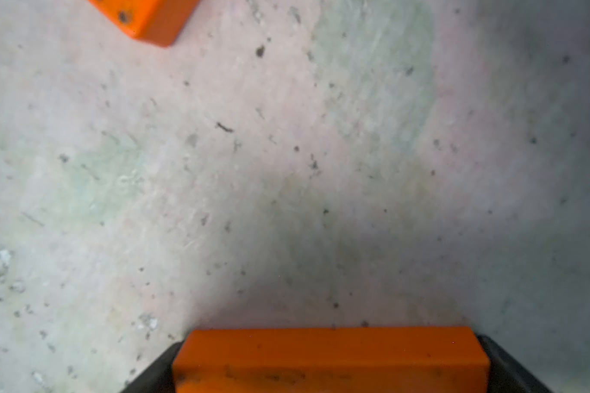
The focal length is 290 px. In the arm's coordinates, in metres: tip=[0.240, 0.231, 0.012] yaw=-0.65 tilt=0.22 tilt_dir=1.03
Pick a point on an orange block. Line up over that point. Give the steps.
Orange block: at (352, 381)
Going straight down, the gripper lands at: (325, 350)
Gap right in the image ≈ 0.007 m
Gap up in the image ≈ 0.007 m (measured parallel to the ground, though from here the point appears below the landing spot)
Image right, in the arm's axes = (cos(yaw), sin(yaw)) = (cos(-0.65), sin(-0.65)) = (0.796, -0.605)
Image up, in the arm's axes = (-sin(yaw), cos(yaw)) = (0.605, 0.796)
Move = gap right · image right + gap up · image up = 0.007 · (0.796, -0.605) + 0.007 · (0.605, 0.796) = (0.010, 0.001) m
Goal = tip + move = (0.240, 0.231) + (0.010, 0.001) = (0.250, 0.232) m
Distance to move = √(0.010² + 0.001²) = 0.010 m
Lined up to begin with (within 0.02 m)? 0.010 < 0.02, so yes
